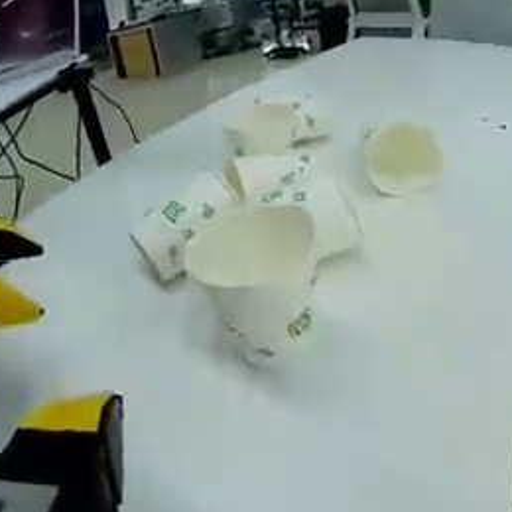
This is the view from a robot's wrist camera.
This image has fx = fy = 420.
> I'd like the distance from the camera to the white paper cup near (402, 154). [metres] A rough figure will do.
0.38 metres
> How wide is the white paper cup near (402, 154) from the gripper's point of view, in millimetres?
76 millimetres
